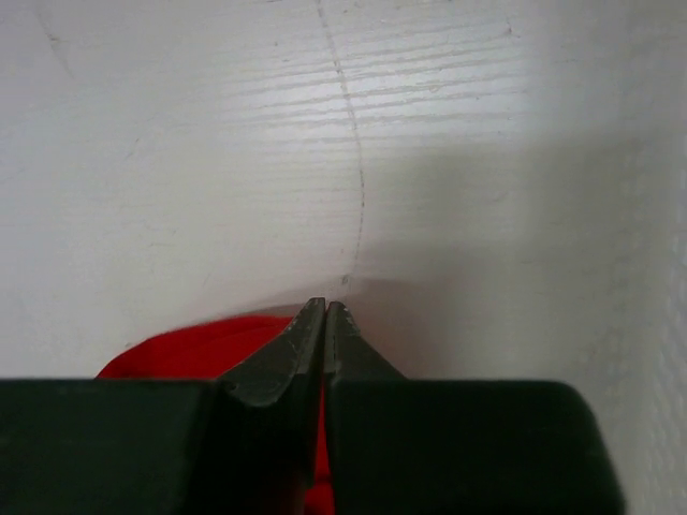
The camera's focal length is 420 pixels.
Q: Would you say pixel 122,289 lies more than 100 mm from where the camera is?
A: Yes
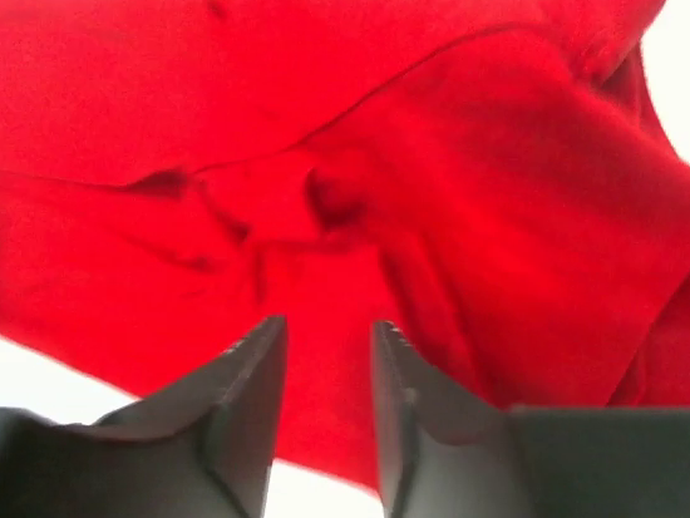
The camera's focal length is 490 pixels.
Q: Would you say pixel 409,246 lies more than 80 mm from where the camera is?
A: Yes
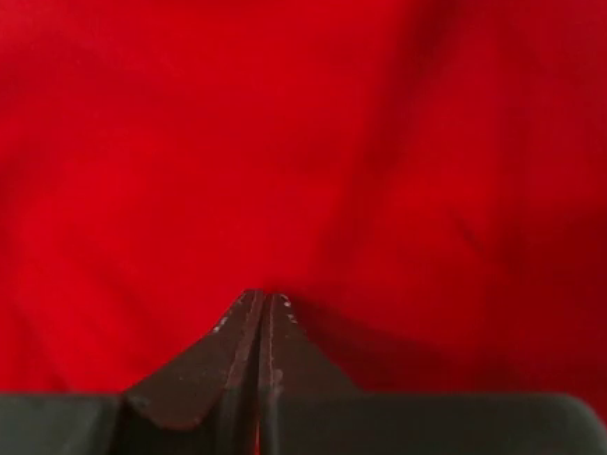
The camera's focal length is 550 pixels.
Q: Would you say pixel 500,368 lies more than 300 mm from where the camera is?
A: No
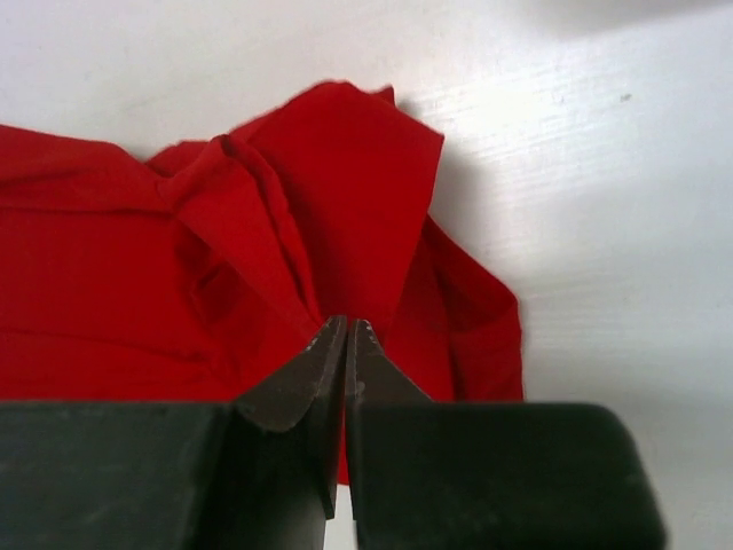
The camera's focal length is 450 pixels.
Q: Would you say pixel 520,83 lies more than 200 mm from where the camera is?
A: Yes
